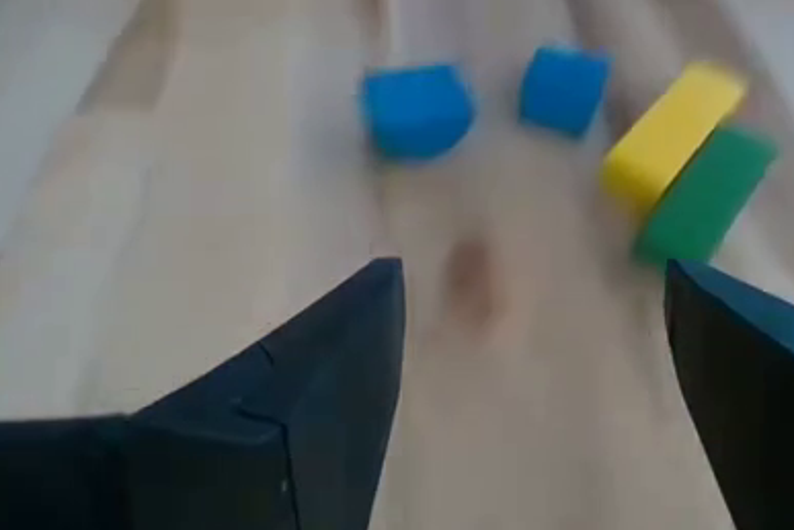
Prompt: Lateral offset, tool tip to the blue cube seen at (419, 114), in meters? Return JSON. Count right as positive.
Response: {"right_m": -0.033}

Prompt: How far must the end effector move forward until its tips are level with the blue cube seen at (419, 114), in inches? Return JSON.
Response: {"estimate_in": 5.5}

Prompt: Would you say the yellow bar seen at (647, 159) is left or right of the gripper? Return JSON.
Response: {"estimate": "right"}

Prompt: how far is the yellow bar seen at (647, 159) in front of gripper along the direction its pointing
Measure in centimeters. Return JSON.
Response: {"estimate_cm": 13.6}

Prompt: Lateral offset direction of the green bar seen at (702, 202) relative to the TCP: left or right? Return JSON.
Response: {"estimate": "right"}

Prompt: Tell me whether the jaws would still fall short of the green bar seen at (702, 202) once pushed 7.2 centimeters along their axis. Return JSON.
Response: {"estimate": true}

